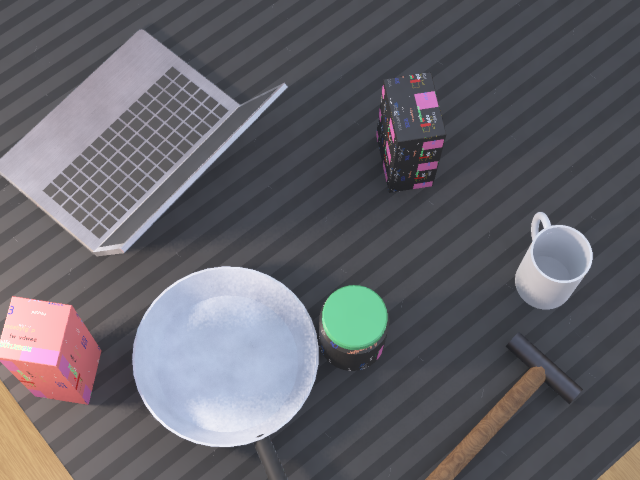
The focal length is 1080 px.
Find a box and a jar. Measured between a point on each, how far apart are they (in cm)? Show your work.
Box: at (410, 132), depth: about 138.0 cm
Jar: at (353, 328), depth: about 133.8 cm
Gap across the image: about 25.8 cm
Depth gap = 138.0 - 133.8 = 4.2 cm
Distance = sqrt(gap across the image^2 + depth gap^2) = sqrt(25.8^2 + 4.2^2) = 26.1 cm
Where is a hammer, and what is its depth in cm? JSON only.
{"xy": [509, 405], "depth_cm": 138.9}
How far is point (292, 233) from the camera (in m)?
1.500
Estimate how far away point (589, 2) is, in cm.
164.5
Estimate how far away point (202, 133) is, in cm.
154.0
